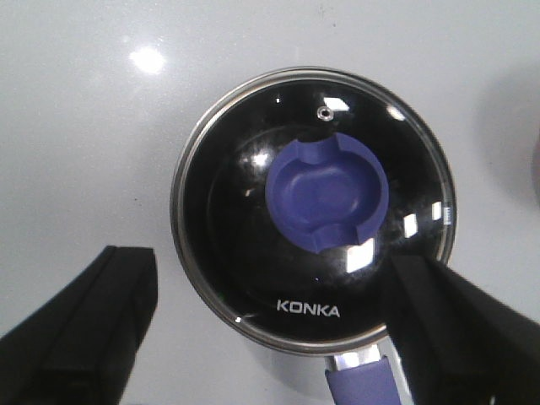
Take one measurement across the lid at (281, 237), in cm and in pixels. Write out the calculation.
True span ≈ 17.1 cm
Opposite edges: (218, 314), (399, 99)
Span in the image = √((399 - 218)² + (314 - 99)²) = 281 px
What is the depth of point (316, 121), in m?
0.255
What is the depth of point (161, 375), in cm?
31.7
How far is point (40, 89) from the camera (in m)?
0.345
